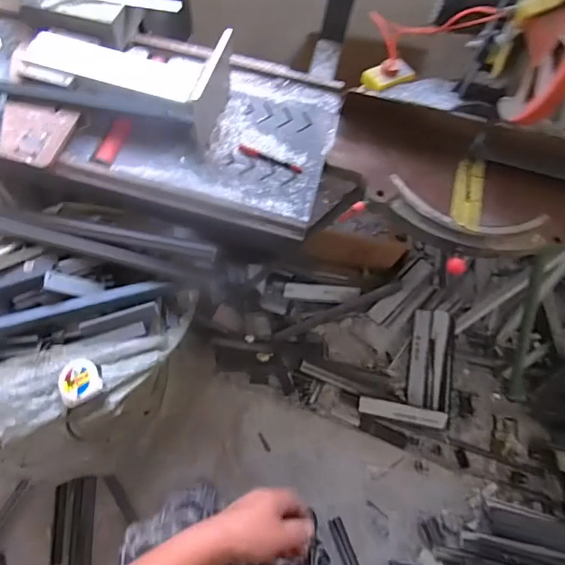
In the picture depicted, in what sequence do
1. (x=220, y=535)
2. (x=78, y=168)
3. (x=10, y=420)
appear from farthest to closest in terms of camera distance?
(x=78, y=168)
(x=10, y=420)
(x=220, y=535)

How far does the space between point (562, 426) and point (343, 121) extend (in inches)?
41.97

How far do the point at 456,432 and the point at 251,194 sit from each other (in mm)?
1041

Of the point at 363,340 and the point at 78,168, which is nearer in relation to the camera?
the point at 78,168

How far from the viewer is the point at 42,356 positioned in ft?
2.674

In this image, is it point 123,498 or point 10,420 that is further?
point 123,498

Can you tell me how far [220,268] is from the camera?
4.797ft

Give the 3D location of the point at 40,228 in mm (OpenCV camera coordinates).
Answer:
(-453, -103, 836)

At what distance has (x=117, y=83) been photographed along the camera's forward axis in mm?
904

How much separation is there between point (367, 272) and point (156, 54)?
36.27 inches

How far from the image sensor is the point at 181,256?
0.938m

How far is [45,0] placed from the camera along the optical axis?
870 mm

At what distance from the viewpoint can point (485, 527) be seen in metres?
1.395

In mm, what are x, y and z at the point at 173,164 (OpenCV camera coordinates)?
(-217, -237, 894)

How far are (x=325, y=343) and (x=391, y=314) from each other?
224 millimetres

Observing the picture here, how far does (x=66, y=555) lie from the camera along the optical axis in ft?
4.206

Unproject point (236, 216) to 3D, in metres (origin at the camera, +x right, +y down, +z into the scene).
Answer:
(-0.087, -0.126, 0.862)

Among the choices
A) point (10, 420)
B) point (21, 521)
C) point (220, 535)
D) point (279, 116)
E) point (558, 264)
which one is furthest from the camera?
point (558, 264)

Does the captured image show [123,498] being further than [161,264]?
Yes

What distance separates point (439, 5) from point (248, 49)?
2.702 feet

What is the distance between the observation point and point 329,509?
1394mm

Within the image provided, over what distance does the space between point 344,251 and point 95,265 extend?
85.0 cm

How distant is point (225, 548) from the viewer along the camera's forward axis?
1.541 ft
